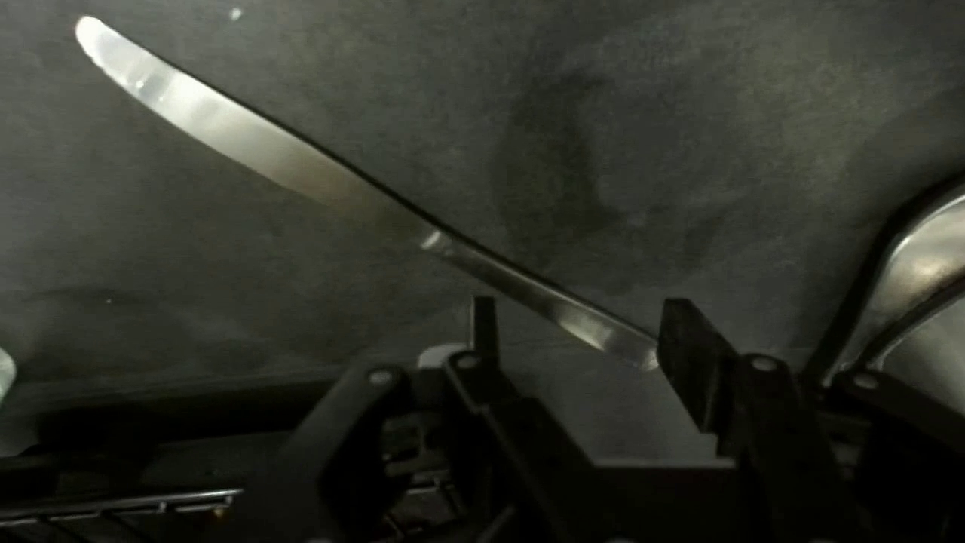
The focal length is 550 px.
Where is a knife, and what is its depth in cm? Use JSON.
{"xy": [189, 104], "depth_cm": 14.7}
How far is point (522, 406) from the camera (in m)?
0.10
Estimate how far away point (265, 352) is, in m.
0.22
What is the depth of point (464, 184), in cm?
16.7
